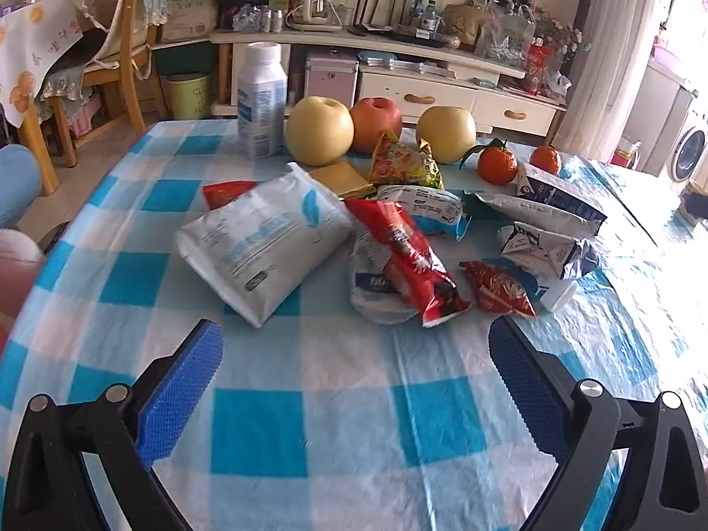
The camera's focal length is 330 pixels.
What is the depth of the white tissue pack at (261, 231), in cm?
25.6
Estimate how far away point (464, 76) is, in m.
1.385
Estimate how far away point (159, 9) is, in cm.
90.3
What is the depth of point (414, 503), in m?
0.133
